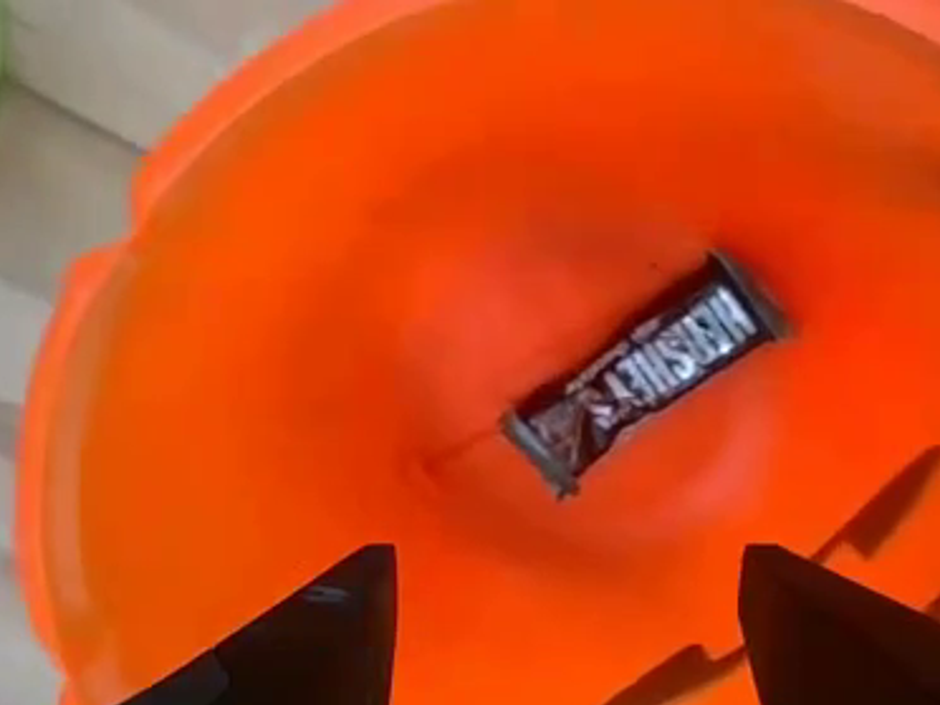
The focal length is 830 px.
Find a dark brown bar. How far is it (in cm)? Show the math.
Position in the image: (650, 372)
Opposite edges: (530, 463), (756, 288)
Span in the image = sqrt((756 - 530)^2 + (463 - 288)^2) = 286 px
True span ≈ 8.0 cm
Depth = focal length * true span / span in the image = 830 * 8.0 / 286 = 23.2 cm
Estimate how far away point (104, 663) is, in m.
0.13
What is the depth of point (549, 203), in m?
0.22
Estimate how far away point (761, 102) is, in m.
0.12
